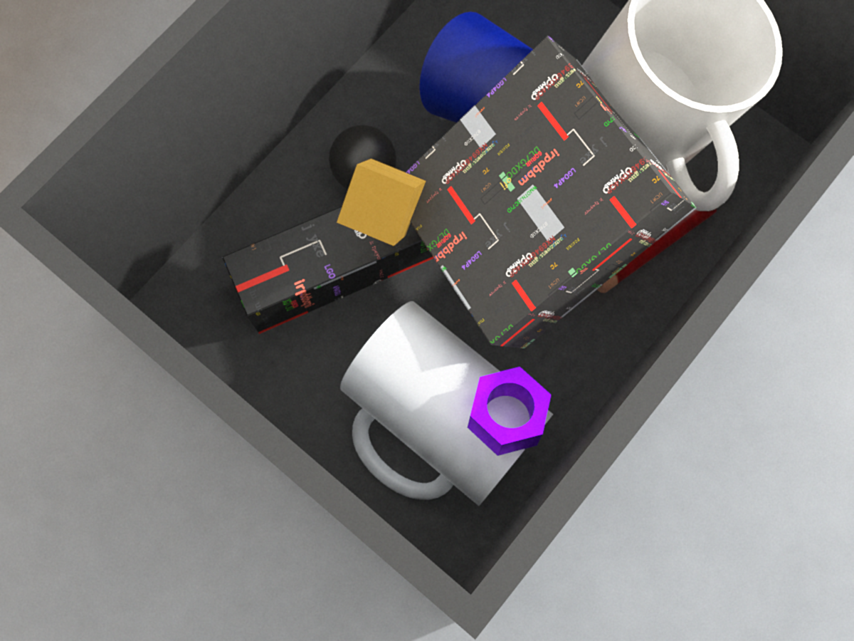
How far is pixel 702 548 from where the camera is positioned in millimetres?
579

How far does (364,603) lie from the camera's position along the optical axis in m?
0.570

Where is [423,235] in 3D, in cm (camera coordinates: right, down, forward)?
(-0.2, -4.7, 52.6)

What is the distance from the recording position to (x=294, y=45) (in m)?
0.568

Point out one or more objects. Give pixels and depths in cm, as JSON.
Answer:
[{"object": "mug", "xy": [696, 68], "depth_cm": 56.0}, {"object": "box", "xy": [540, 197], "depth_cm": 49.2}]

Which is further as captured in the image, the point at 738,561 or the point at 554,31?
the point at 554,31

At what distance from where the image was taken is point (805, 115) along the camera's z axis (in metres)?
0.624

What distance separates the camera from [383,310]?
0.613 m

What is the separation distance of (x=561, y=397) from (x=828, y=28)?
0.265 m

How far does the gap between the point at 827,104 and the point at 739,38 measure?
117 millimetres

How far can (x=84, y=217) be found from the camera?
504 mm

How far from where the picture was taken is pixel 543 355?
0.606 metres

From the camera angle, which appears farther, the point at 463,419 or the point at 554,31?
the point at 554,31

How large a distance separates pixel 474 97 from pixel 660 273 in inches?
6.66

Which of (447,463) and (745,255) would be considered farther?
(447,463)

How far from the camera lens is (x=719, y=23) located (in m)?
0.524

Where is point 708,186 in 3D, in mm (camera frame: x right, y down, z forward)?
(187, -89, 636)

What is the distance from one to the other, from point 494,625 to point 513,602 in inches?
0.68
